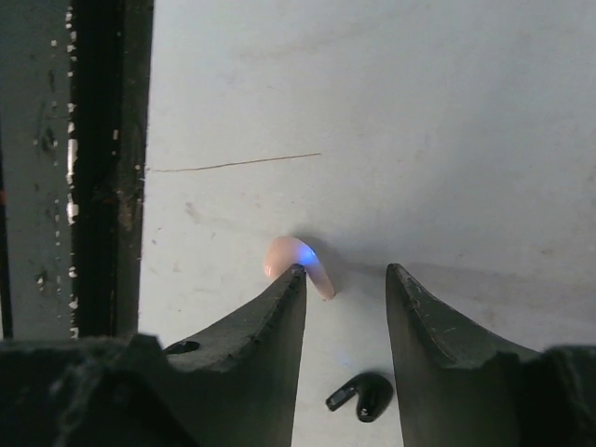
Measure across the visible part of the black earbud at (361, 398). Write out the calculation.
Physical span ≈ 1.8 cm
Opposite edges: (348, 382), (377, 418)
Apparent span = √((377 - 348)² + (418 - 382)²) = 46 px
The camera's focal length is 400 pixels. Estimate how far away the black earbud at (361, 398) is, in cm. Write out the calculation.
Distance = focal length × physical span / apparent span = 400 × 1.8 / 46 = 15.7 cm
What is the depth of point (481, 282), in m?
0.144
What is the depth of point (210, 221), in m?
0.165
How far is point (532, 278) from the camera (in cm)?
14.0
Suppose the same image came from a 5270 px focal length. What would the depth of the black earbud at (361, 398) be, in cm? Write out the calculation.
Distance = focal length × physical span / apparent span = 5270 × 1.8 / 46 = 206.2 cm
